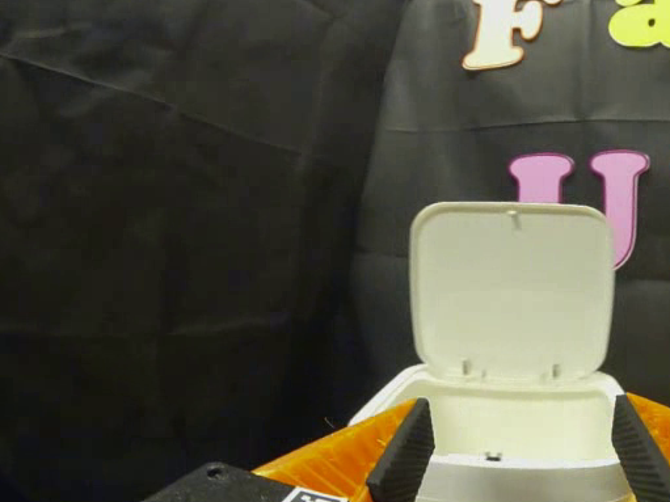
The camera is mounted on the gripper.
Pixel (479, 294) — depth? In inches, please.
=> 15.0
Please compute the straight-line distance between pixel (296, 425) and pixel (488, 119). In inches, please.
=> 37.2
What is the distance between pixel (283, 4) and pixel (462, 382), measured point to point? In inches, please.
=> 32.4
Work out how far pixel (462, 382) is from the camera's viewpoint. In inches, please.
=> 16.1
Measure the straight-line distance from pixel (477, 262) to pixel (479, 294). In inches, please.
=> 1.4
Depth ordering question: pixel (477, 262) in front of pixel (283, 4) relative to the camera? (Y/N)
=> Y.
